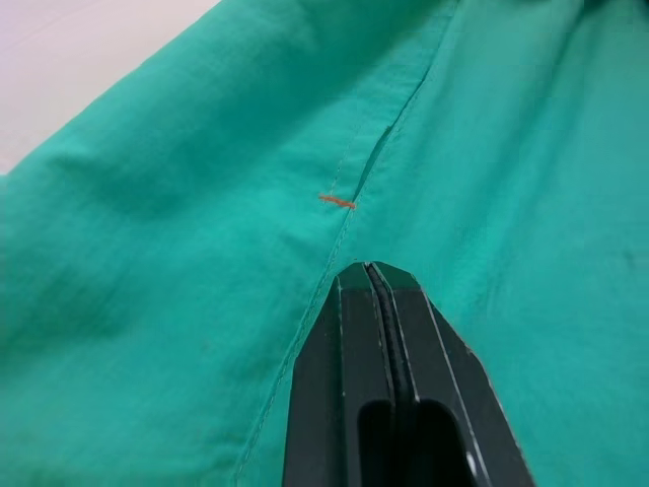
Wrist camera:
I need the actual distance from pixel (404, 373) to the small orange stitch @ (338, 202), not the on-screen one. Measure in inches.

2.1 in

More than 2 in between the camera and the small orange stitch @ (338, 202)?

Yes

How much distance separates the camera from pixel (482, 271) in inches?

4.1 in

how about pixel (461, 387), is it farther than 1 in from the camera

Yes

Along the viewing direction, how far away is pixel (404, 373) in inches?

2.4 in

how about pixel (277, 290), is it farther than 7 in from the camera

No

